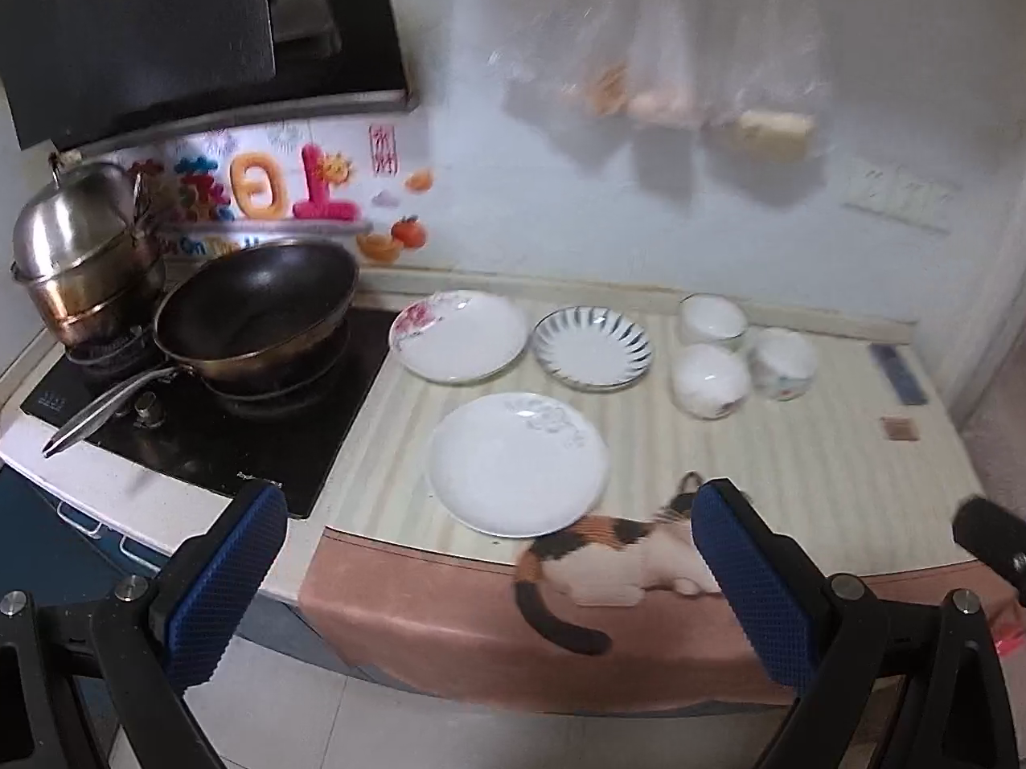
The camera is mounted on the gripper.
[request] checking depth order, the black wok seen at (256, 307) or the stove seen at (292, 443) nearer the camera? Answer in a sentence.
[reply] For the black wok seen at (256, 307) versus the stove seen at (292, 443), closer to the camera is the stove.
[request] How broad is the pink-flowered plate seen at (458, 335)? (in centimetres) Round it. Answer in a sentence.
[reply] The breadth of the pink-flowered plate seen at (458, 335) is about 22 centimetres.
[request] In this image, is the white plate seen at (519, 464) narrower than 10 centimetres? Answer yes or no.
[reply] no
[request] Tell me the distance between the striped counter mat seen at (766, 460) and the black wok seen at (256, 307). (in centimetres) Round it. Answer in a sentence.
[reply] The Euclidean distance from the striped counter mat seen at (766, 460) to the black wok seen at (256, 307) measures 79 centimetres.
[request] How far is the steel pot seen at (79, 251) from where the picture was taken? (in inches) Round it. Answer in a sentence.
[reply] The range from the camera to the steel pot seen at (79, 251) is 23 inches.
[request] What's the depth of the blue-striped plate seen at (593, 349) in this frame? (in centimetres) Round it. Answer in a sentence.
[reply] From the lens, the blue-striped plate seen at (593, 349) is about 76 centimetres away.
